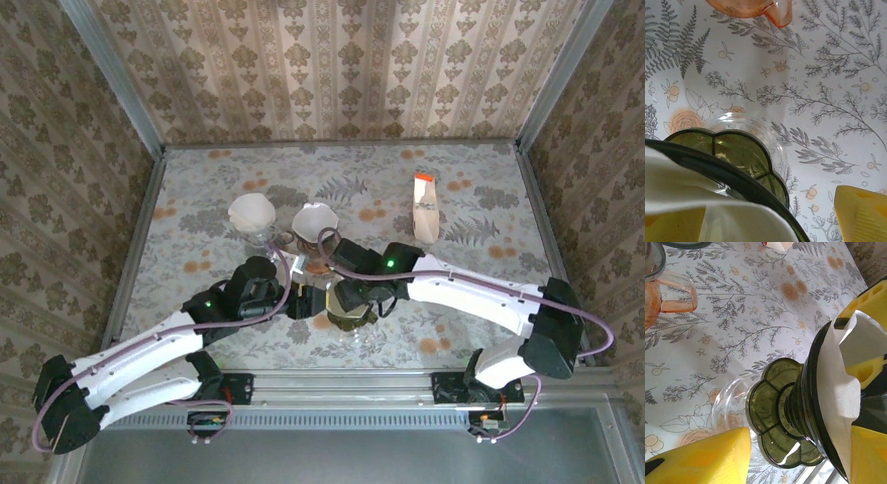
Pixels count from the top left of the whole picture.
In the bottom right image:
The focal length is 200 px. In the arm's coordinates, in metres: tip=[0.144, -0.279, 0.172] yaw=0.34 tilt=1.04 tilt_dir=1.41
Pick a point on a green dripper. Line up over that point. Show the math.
Green dripper: at (781, 413)
Where the gripper would land: (797, 435)
Gap right in the picture ≈ 0.031 m (measured in the arm's xy plane; from this camera angle, the point appears left of the landing spot)
Gap up in the picture ≈ 0.021 m
Picture right, in the arm's axes = (cos(yaw), sin(yaw)) = (cos(0.34), sin(0.34)) = (0.943, 0.333)
Picture up, in the arm's axes = (-sin(yaw), cos(yaw)) = (-0.333, 0.943)
Move = gap right × picture right + gap up × picture up = 0.031 × (0.943, 0.333) + 0.021 × (-0.333, 0.943) = (0.022, 0.030) m
New position = tip + move = (0.144, -0.279) + (0.022, 0.030) = (0.166, -0.249) m
Length of the move = √(0.022² + 0.030²) = 0.037 m
Lined up already (within 0.02 m)? 0.037 ≥ 0.02, so no
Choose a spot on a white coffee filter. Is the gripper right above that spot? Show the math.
White coffee filter: at (840, 378)
Where the gripper would land: (797, 435)
Gap right in the picture ≈ 0.005 m
Gap up in the picture ≈ 0.023 m
Picture right, in the arm's axes = (cos(yaw), sin(yaw)) = (cos(0.34), sin(0.34)) = (0.943, 0.333)
Picture up, in the arm's axes = (-sin(yaw), cos(yaw)) = (-0.333, 0.943)
Move = gap right × picture right + gap up × picture up = 0.005 × (0.943, 0.333) + 0.023 × (-0.333, 0.943) = (-0.003, 0.023) m
New position = tip + move = (0.144, -0.279) + (-0.003, 0.023) = (0.141, -0.256) m
Length of the move = √((-0.003)² + 0.023²) = 0.023 m
Lined up (within 0.02 m)? 0.023 ≥ 0.02, so no
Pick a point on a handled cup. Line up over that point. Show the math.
Handled cup: at (650, 297)
Where the gripper would land: (797, 435)
Gap right in the picture ≈ -0.080 m
Gap up in the picture ≈ 0.128 m
Picture right, in the arm's axes = (cos(yaw), sin(yaw)) = (cos(0.34), sin(0.34)) = (0.943, 0.333)
Picture up, in the arm's axes = (-sin(yaw), cos(yaw)) = (-0.333, 0.943)
Move = gap right × picture right + gap up × picture up = -0.080 × (0.943, 0.333) + 0.128 × (-0.333, 0.943) = (-0.118, 0.094) m
New position = tip + move = (0.144, -0.279) + (-0.118, 0.094) = (0.026, -0.185) m
Length of the move = √((-0.118)² + 0.094²) = 0.151 m
Lined up already (within 0.02 m)? 0.151 ≥ 0.02, so no
